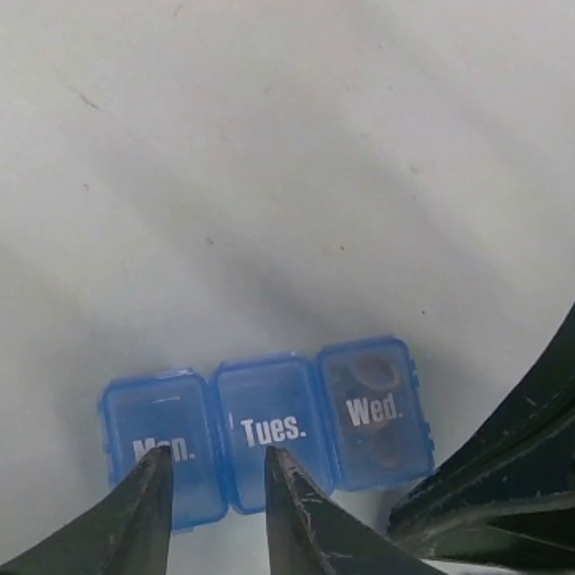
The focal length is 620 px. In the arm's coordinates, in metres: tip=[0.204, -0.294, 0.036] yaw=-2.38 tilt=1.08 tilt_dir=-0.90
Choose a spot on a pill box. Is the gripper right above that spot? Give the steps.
Pill box: pixel (266, 397)
Spot straight below the gripper: (211, 445)
Offset right in the image ≈ 0.014 m
Offset up in the image ≈ 0.013 m
Image right, in the arm's axes = (cos(yaw), sin(yaw)) = (cos(-2.38), sin(-2.38)) = (-0.724, -0.690)
Image up, in the arm's axes = (-sin(yaw), cos(yaw)) = (0.690, -0.724)
Move = offset right × image right + offset up × image up = 0.014 × (-0.724, -0.690) + 0.013 × (0.690, -0.724) = (-0.001, -0.019) m
Goal = tip + move = (0.204, -0.294) + (-0.001, -0.019) = (0.203, -0.313) m
Distance to move = √((-0.001)² + (-0.019)²) = 0.019 m
Lined up (within 0.02 m)? 0.019 < 0.02, so yes
